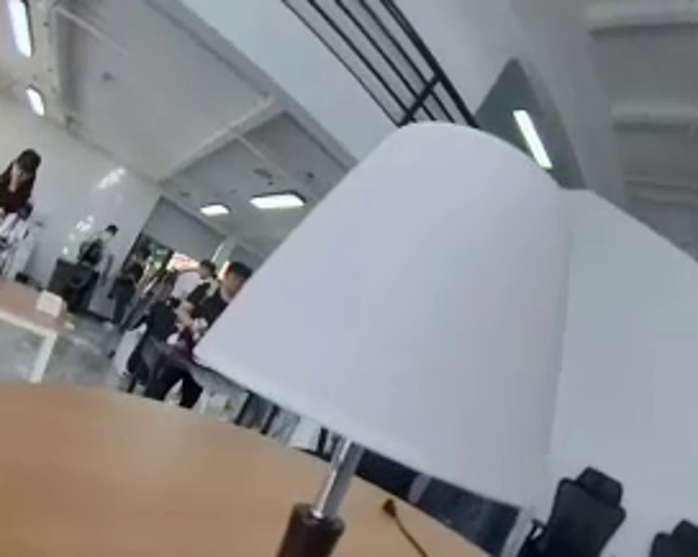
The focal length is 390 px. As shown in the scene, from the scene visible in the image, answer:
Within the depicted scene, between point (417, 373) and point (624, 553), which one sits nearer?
point (417, 373)

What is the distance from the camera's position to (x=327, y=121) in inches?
108.91

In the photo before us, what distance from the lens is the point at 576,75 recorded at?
13.116 ft

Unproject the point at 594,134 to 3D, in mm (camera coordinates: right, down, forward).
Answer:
(2900, -1980, 4365)

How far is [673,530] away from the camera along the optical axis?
1427mm

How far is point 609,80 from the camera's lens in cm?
403.8

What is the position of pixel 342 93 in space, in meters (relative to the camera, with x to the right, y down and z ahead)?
(-0.069, -1.304, 2.797)

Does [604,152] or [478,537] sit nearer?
[478,537]

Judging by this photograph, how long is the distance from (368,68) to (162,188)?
445.5 cm

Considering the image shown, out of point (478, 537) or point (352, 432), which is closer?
point (352, 432)

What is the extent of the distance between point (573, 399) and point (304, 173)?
10.717 feet

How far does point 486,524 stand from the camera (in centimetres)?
181.2

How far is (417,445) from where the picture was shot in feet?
0.39

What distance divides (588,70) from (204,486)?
5475 millimetres

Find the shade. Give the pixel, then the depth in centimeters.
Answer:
[432, 309], 14.4 centimeters

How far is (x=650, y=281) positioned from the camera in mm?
2513

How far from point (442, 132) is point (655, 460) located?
107.10 inches

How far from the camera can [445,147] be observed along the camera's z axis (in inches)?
7.47
